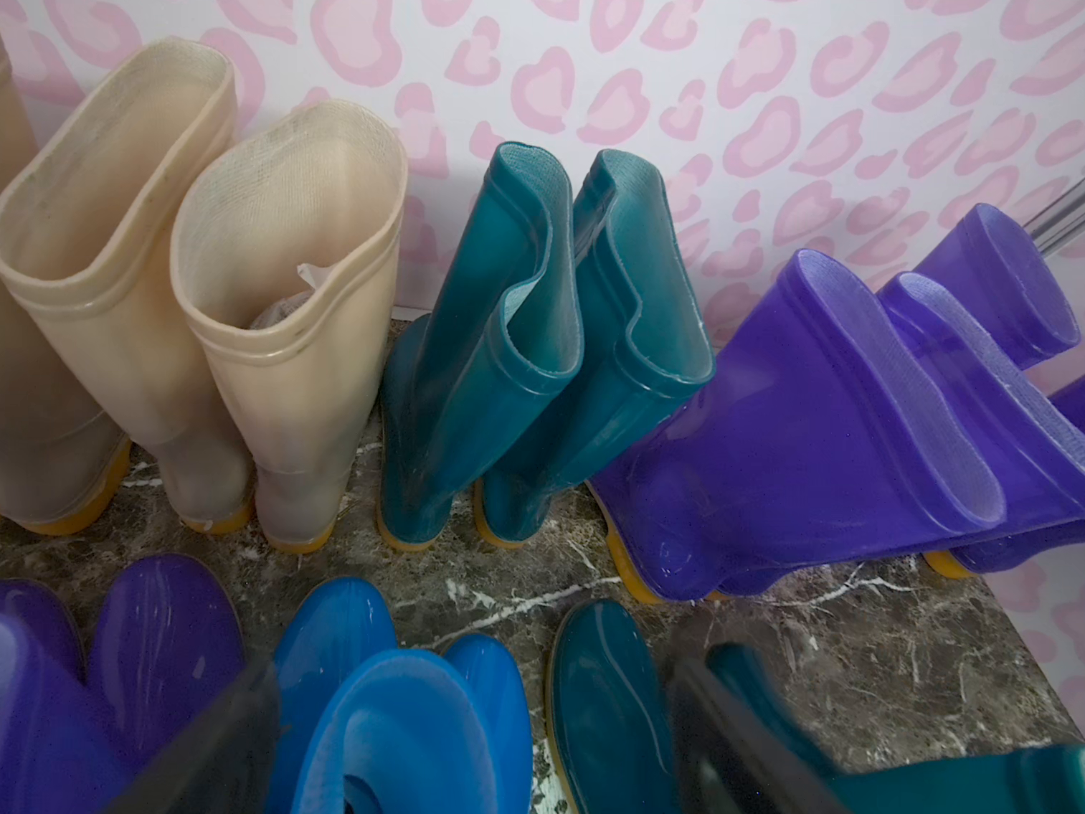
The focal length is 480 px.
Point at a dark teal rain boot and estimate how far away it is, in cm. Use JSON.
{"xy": [484, 361], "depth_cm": 20.7}
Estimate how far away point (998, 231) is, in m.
0.397
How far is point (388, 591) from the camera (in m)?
0.394
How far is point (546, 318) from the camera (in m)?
0.215
